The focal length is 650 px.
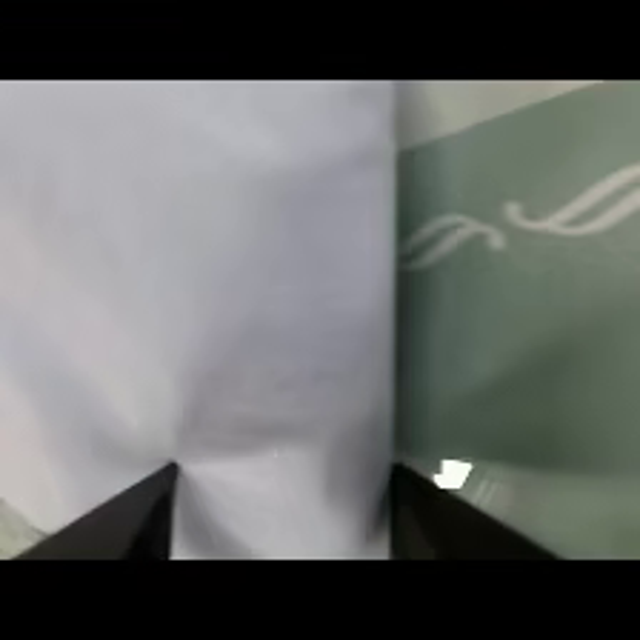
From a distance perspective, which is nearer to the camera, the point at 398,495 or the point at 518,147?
the point at 518,147

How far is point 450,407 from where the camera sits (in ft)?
0.536

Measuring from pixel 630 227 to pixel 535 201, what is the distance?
0.057 feet

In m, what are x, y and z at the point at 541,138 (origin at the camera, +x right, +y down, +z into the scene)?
(0.049, -0.040, 0.122)

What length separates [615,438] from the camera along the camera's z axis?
0.138 meters

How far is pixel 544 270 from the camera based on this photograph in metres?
0.134

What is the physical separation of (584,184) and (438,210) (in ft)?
0.098

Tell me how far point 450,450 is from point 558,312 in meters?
0.049

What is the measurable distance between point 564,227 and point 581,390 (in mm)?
35

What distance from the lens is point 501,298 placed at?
5.60 inches

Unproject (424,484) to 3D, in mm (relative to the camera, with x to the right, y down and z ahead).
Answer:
(40, 35, 177)

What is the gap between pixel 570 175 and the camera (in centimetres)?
12.2

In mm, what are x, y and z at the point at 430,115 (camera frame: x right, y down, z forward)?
(31, -49, 134)

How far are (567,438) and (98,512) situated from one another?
0.108 m

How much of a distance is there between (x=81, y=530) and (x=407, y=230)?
99 millimetres

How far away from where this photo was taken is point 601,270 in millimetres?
126

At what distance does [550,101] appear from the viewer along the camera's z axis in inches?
4.65

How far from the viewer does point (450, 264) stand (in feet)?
0.478

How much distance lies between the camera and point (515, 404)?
5.93 inches
